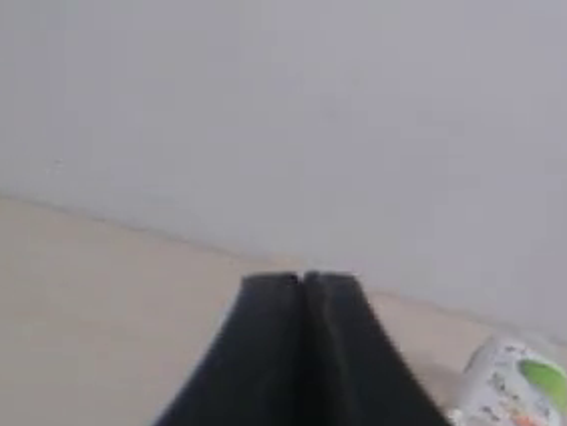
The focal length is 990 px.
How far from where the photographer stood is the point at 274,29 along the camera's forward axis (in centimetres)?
66.8

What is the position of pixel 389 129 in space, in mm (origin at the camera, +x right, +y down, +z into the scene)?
(76, -60, 707)

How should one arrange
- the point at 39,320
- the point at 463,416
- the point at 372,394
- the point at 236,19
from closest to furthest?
the point at 372,394
the point at 463,416
the point at 39,320
the point at 236,19

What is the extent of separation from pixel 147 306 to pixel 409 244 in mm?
211

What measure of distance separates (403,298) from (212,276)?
15.3cm

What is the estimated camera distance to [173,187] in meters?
0.711

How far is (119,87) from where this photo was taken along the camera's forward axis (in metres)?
0.676

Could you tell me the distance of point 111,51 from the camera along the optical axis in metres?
0.665

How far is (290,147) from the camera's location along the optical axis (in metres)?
0.706

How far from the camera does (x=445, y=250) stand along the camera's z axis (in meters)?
0.753

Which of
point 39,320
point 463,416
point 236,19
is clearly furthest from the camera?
point 236,19

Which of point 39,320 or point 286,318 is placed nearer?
point 286,318

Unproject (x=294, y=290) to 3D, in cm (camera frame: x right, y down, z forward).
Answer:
(0.1, 0.8, 11.2)

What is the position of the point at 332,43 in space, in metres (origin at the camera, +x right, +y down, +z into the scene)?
(0.034, -0.117, 0.676)

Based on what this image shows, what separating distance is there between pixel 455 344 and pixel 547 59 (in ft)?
0.716

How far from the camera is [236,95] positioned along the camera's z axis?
2.250ft

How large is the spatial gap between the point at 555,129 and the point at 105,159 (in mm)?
326

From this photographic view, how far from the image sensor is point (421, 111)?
704 millimetres

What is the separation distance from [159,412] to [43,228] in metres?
0.199

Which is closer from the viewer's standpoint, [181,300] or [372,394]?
[372,394]

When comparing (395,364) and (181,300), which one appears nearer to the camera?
(395,364)

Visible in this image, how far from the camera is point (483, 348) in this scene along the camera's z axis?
0.616 metres

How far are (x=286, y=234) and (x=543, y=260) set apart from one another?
0.201m
